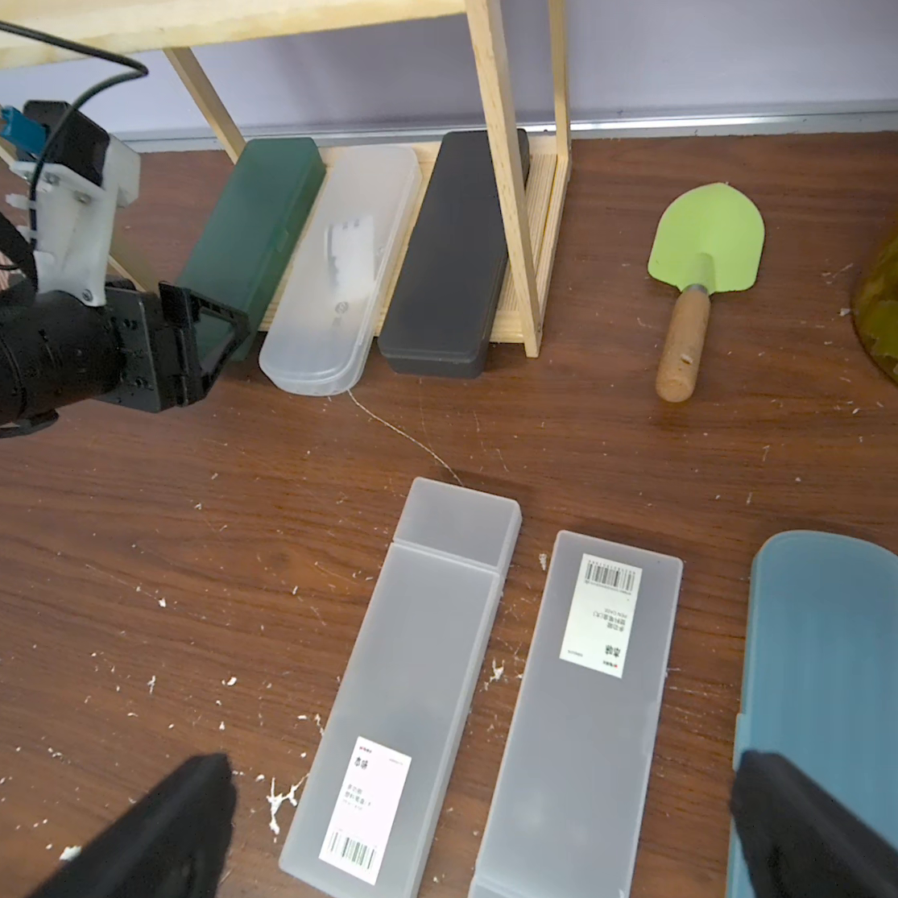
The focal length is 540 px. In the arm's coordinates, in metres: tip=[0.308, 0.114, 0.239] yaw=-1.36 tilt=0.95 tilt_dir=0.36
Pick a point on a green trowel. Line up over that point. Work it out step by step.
Green trowel: at (708, 243)
Going straight down, the gripper lands at: (547, 783)
Error right in the picture ≈ 0.138 m
Error up in the picture ≈ 0.325 m
Picture right, in the arm's axes = (cos(yaw), sin(yaw)) = (cos(-1.36), sin(-1.36)) = (0.209, -0.978)
Picture up, in the arm's axes = (-sin(yaw), cos(yaw)) = (0.978, 0.209)
Move = error right × picture right + error up × picture up = 0.138 × (0.209, -0.978) + 0.325 × (0.978, 0.209) = (0.347, -0.067) m
Goal = tip + move = (0.308, 0.114) + (0.347, -0.067) = (0.655, 0.047) m
Length of the move = √(0.347² + (-0.067)²) = 0.353 m
Lined up already (within 0.02 m)? 0.353 ≥ 0.02, so no
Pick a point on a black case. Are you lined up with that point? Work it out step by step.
Black case: at (434, 337)
Going straight down, the gripper lands at: (547, 783)
Error right in the picture ≈ -0.056 m
Error up in the picture ≈ 0.250 m
Picture right, in the arm's axes = (cos(yaw), sin(yaw)) = (cos(-1.36), sin(-1.36)) = (0.209, -0.978)
Picture up, in the arm's axes = (-sin(yaw), cos(yaw)) = (0.978, 0.209)
Move = error right × picture right + error up × picture up = -0.056 × (0.209, -0.978) + 0.250 × (0.978, 0.209) = (0.233, 0.107) m
Goal = tip + move = (0.308, 0.114) + (0.233, 0.107) = (0.541, 0.221) m
Length of the move = √(0.233² + 0.107²) = 0.256 m
Lined up (within 0.02 m)? 0.256 ≥ 0.02, so no
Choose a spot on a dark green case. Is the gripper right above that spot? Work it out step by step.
Dark green case: at (241, 257)
Going straight down, the gripper lands at: (547, 783)
Error right in the picture ≈ -0.220 m
Error up in the picture ≈ 0.352 m
Picture right, in the arm's axes = (cos(yaw), sin(yaw)) = (cos(-1.36), sin(-1.36)) = (0.209, -0.978)
Picture up, in the arm's axes = (-sin(yaw), cos(yaw)) = (0.978, 0.209)
Move = error right × picture right + error up × picture up = -0.220 × (0.209, -0.978) + 0.352 × (0.978, 0.209) = (0.298, 0.289) m
Goal = tip + move = (0.308, 0.114) + (0.298, 0.289) = (0.606, 0.403) m
Length of the move = √(0.298² + 0.289²) = 0.415 m
Lined up (within 0.02 m)? 0.415 ≥ 0.02, so no
